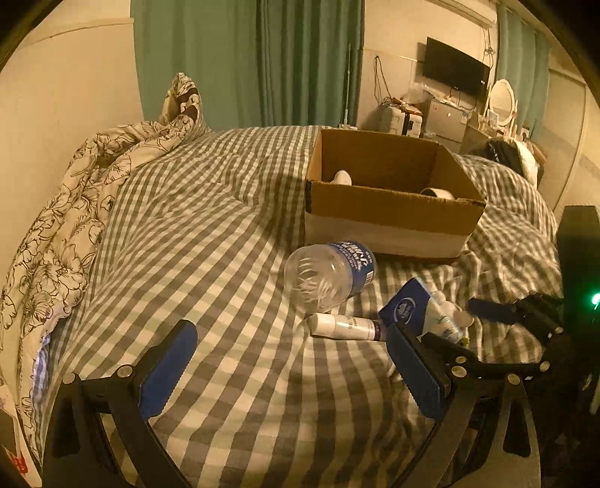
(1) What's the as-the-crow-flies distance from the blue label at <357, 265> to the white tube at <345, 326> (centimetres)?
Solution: Somewhere around 5.8 cm.
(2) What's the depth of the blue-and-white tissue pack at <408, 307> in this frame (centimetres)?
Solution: 18.5 cm or so.
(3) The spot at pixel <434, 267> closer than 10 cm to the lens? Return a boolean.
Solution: False
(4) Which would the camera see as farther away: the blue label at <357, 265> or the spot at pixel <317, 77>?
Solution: The spot at pixel <317, 77> lies farther out.
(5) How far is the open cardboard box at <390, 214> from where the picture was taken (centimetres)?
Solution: It's roughly 22.4 cm from the lens.
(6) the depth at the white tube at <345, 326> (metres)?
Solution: I'd estimate 0.193 m.
